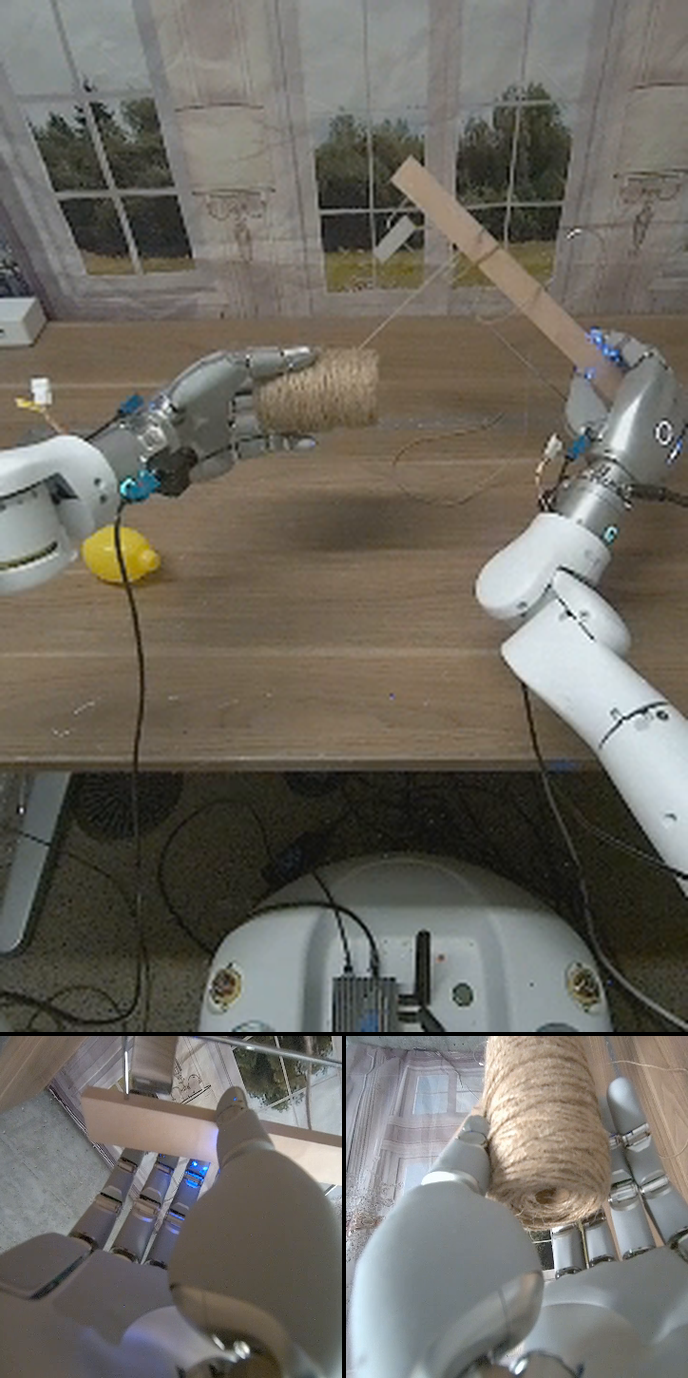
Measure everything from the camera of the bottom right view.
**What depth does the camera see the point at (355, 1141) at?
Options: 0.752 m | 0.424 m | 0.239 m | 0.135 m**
0.752 m

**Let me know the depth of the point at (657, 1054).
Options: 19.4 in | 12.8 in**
12.8 in

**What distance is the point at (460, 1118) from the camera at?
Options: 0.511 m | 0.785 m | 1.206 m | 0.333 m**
0.785 m

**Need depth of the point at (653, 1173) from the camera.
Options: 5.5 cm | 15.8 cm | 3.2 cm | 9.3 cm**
9.3 cm

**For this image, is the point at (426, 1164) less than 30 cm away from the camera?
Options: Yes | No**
No

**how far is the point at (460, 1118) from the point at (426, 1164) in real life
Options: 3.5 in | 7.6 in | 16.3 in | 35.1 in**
7.6 in

